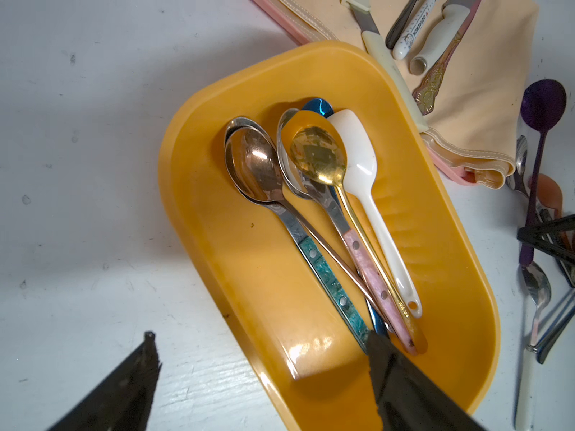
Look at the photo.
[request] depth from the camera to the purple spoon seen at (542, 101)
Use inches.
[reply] That's 13.0 inches.
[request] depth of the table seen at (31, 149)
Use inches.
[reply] That's 5.3 inches.
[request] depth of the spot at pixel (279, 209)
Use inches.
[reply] That's 7.3 inches.
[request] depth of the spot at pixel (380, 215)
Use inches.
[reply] That's 8.4 inches.
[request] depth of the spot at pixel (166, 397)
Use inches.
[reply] That's 6.3 inches.
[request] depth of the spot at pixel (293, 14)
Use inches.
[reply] That's 8.1 inches.
